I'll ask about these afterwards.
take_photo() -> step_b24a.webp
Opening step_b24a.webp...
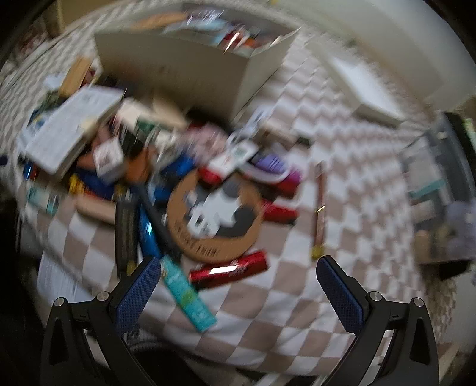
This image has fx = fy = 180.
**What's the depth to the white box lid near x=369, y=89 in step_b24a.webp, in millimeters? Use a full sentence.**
The distance between the lens and the white box lid near x=369, y=89 in step_b24a.webp is 447 mm.

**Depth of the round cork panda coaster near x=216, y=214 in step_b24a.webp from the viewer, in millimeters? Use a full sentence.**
The distance from the camera to the round cork panda coaster near x=216, y=214 in step_b24a.webp is 179 mm.

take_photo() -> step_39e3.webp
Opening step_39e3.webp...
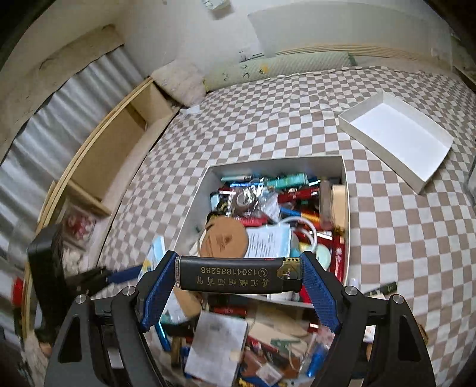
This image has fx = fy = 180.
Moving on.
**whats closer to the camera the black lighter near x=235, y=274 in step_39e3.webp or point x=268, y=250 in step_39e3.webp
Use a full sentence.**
In the comparison between the black lighter near x=235, y=274 in step_39e3.webp and point x=268, y=250 in step_39e3.webp, the closer to the camera is the black lighter near x=235, y=274 in step_39e3.webp.

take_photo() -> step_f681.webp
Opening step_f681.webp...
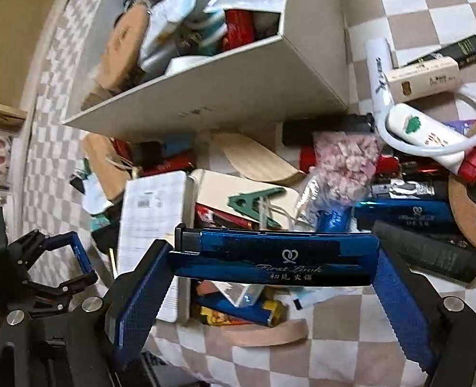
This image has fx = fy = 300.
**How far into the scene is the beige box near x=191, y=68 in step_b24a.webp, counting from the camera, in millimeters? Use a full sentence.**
The range from the camera to the beige box near x=191, y=68 in step_b24a.webp is 165 mm.

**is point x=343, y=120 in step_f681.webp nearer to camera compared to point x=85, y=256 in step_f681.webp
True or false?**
True.

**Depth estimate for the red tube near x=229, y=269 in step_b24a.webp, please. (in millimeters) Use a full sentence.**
The red tube near x=229, y=269 in step_b24a.webp lies at roughly 171 mm from the camera.

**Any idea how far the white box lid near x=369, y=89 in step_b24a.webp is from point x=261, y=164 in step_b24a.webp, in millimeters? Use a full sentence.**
Measured in 3D, the distance from the white box lid near x=369, y=89 in step_b24a.webp to point x=261, y=164 in step_b24a.webp is 633 mm.

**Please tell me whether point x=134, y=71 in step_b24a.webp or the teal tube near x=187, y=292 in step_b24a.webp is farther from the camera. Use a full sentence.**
Looking at point x=134, y=71 in step_b24a.webp and the teal tube near x=187, y=292 in step_b24a.webp, the one further back is point x=134, y=71 in step_b24a.webp.

